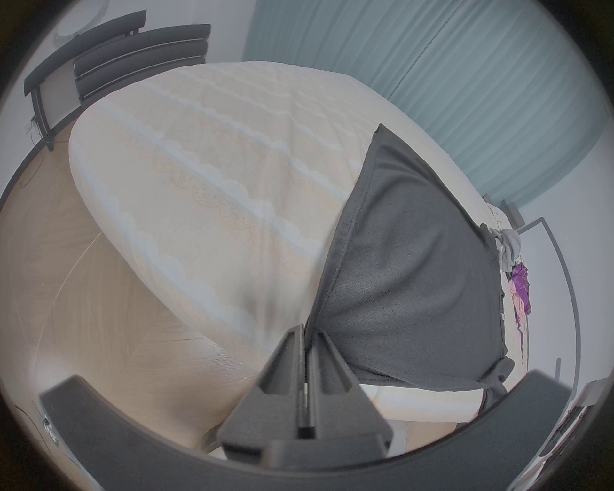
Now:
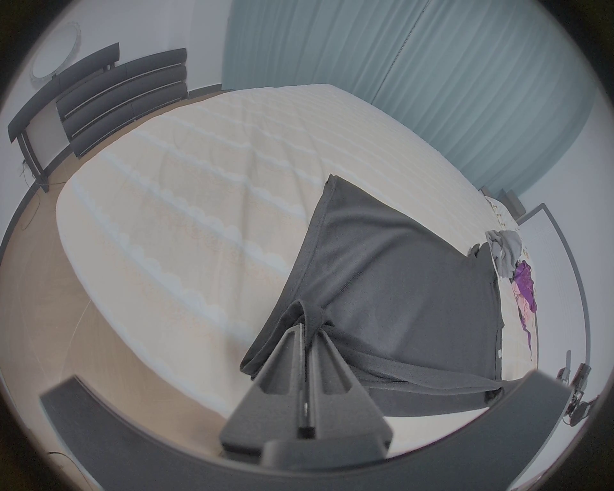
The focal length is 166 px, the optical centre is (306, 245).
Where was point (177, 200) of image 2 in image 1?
[221, 117]
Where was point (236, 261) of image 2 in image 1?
[284, 171]
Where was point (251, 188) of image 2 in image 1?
[295, 124]
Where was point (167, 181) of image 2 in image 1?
[209, 104]
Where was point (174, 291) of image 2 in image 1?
[210, 184]
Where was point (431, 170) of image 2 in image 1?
[442, 164]
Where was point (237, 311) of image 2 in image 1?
[284, 215]
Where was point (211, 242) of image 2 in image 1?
[257, 151]
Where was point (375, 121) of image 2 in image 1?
[393, 112]
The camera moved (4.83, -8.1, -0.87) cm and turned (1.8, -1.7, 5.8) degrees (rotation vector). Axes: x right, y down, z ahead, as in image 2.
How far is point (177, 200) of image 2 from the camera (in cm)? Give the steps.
Match in image 1: (221, 117)
Lens distortion: too large to triangulate
Depth by eye: about 17.1 cm
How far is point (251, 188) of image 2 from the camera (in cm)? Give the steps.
Match in image 1: (295, 124)
Lens distortion: too large to triangulate
Depth by eye: about 21.1 cm
